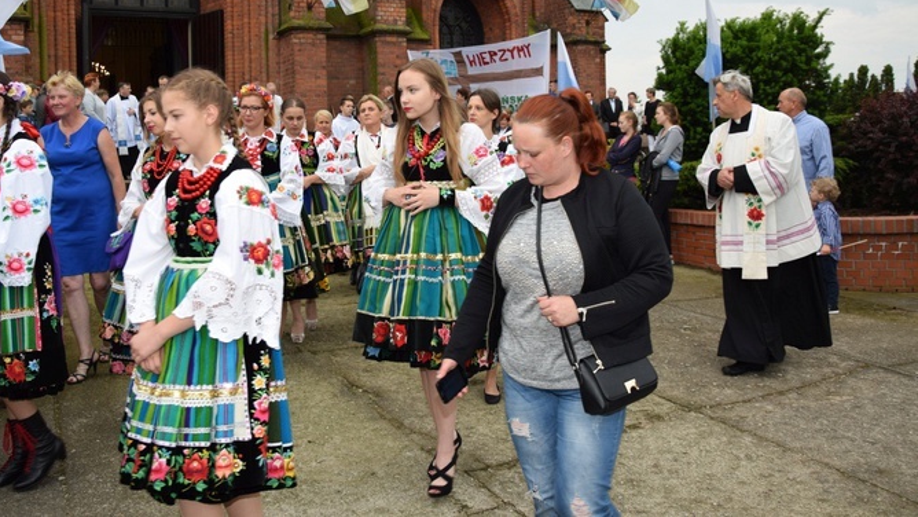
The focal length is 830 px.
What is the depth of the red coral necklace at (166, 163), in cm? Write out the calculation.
Edges: (175, 147), (153, 177)
True size ~ 22.0 cm
Size in the image = sqrt((175 - 153)**2 + (177 - 147)**2) = 37 px
Distance = focal length * true size / size in the image = 830 * 22.0 / 37 = 493.5 cm
